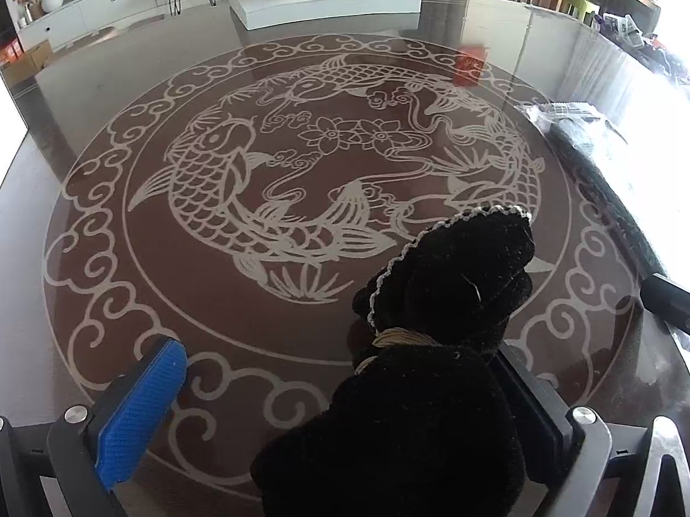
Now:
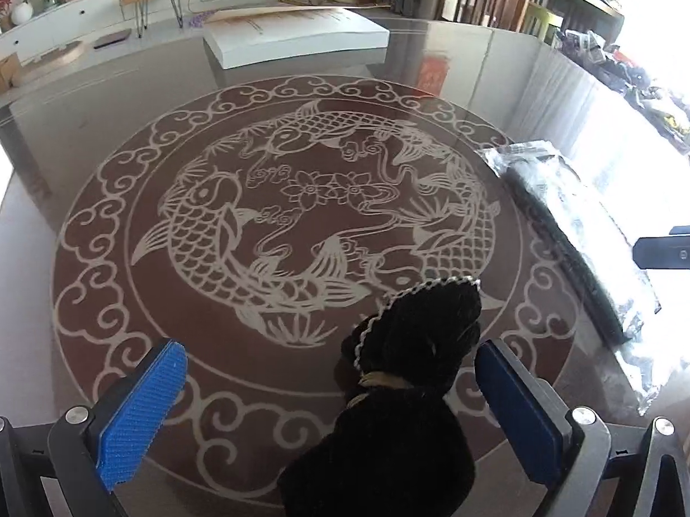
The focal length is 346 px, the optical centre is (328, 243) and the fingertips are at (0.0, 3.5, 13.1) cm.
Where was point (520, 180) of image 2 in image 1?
[565, 137]
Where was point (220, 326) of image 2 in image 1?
[214, 276]
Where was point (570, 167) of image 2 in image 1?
[616, 132]
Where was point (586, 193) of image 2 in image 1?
[635, 158]
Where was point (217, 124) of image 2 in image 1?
[236, 76]
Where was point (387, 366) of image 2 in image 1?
[410, 321]
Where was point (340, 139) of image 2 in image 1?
[368, 89]
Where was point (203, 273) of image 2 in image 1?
[203, 217]
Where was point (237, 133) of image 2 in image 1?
[256, 84]
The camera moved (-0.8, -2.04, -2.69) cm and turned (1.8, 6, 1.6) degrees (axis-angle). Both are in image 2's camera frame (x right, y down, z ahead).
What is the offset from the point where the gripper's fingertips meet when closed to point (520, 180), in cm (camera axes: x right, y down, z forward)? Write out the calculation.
Same point in image 1: (565, 137)
Lens distortion: too large to triangulate
Estimated depth: about 22.3 cm
Right of the camera: about 14.1 cm
Down from the camera: about -4.6 cm
From the fingertips = (right, down, depth) - fingertips = (14.1, -4.6, 22.3) - (0.0, 3.5, 13.1) = (14.1, -8.1, 9.2) cm
Would the fingertips close on that exact spot? no
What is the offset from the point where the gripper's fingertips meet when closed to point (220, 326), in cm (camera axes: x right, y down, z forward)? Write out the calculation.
Same point in image 1: (214, 276)
Lens distortion: small
Corrected for the turn = (214, 276) rotated by (-1.8, -6, -1.6) degrees = (173, 292)
Parallax in x = 173 - 220 = -47 px
Pixels from centre = 173 - 328 = -155 px
Depth = (focal length * move right - pixels from centre * move ahead) / parallax = (346 * (-0.8) - (-155) * (-2.69)) / (-47) = (-276.8 - 416.95) / (-47) = -693.75 / (-47) = 14.8 cm
Right of the camera: about -4.9 cm
Down from the camera: about 3.8 cm
From the fingertips = (right, down, depth) - fingertips = (-4.9, 3.8, 14.8) - (0.0, 3.5, 13.1) = (-4.9, 0.3, 1.7) cm
Would the fingertips close on that exact spot? no
